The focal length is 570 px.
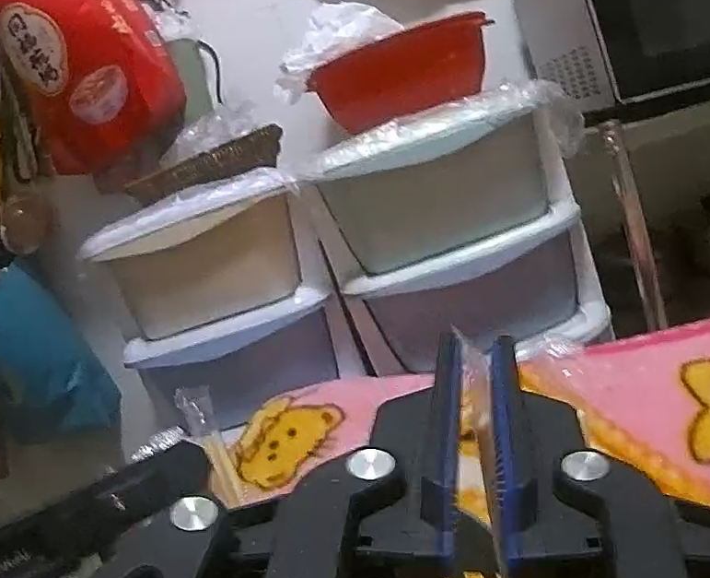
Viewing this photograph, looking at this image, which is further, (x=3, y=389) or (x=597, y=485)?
(x=3, y=389)

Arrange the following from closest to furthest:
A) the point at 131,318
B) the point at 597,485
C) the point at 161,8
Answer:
the point at 597,485 < the point at 131,318 < the point at 161,8

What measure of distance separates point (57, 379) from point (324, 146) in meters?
0.704

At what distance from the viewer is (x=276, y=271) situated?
31.74 inches

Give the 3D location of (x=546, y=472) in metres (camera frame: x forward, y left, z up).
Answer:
(0.082, -0.029, -0.029)

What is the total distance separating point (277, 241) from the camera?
31.56 inches

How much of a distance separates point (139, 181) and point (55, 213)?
0.418m

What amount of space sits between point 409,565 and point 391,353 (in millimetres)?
756

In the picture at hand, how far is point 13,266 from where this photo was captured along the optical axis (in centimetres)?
97.2

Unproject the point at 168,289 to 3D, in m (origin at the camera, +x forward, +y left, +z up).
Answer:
(0.802, 0.276, -0.007)

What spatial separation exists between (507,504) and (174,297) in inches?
30.95

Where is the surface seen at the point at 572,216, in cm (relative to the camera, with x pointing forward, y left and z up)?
(71.2, -28.9, 9.5)

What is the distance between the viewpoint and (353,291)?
0.764m

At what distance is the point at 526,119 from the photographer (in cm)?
69.4

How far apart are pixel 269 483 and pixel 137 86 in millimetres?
656

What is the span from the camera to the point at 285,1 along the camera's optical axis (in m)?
0.990

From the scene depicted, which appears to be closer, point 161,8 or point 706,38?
point 706,38

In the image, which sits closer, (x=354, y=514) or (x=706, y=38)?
(x=354, y=514)

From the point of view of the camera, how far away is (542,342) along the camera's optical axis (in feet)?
2.483

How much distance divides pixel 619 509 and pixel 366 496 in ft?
0.118

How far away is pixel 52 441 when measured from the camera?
1072 millimetres

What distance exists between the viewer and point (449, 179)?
0.705 metres

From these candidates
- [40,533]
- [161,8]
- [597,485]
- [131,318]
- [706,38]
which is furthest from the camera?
[161,8]
